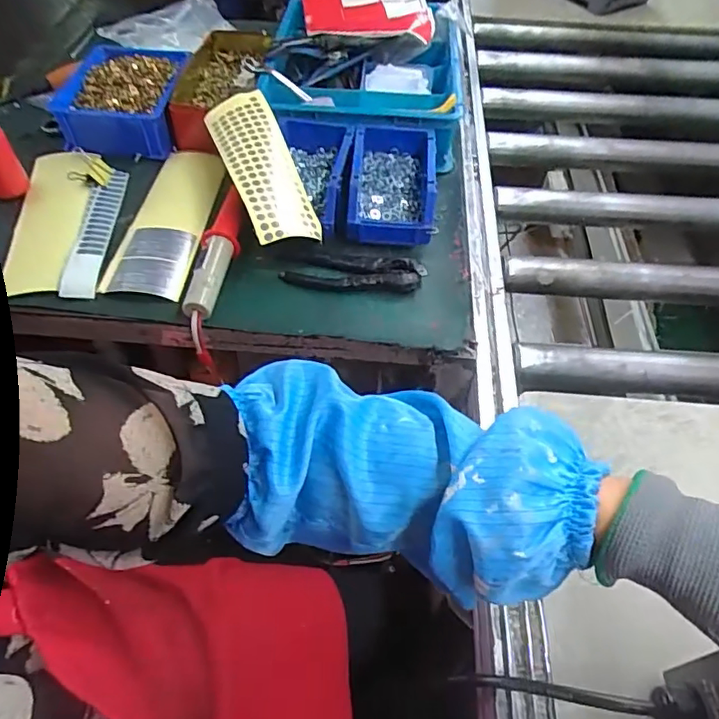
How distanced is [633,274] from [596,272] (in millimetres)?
49

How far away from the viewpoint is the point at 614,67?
3.656ft

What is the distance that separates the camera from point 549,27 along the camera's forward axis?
1208mm

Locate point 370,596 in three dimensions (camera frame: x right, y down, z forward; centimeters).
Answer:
(1.8, 39.3, 91.9)

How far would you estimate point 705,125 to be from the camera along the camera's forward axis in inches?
40.67

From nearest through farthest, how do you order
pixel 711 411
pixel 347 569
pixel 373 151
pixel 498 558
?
1. pixel 498 558
2. pixel 711 411
3. pixel 373 151
4. pixel 347 569

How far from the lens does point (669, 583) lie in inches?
9.37

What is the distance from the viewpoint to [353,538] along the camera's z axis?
31.4 centimetres

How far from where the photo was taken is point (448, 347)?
576 millimetres

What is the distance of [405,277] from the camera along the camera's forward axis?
2.049ft

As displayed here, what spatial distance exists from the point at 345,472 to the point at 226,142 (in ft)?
1.73

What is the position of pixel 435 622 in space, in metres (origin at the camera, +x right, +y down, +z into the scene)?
(0.123, 0.424, 0.894)

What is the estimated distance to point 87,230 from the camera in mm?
671

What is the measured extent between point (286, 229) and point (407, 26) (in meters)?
0.51

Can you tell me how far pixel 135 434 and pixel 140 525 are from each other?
2.00 inches

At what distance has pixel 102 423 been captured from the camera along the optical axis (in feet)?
0.86

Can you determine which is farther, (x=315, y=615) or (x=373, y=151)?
(x=373, y=151)

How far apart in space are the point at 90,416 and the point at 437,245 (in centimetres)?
51.1

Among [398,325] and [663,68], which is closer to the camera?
[398,325]

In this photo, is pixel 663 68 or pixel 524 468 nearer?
pixel 524 468

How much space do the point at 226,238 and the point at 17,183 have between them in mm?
299

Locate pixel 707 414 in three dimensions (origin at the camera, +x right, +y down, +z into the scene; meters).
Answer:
(0.355, 0.056, 0.566)

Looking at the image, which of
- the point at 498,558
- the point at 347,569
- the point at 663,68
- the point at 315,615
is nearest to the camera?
the point at 498,558
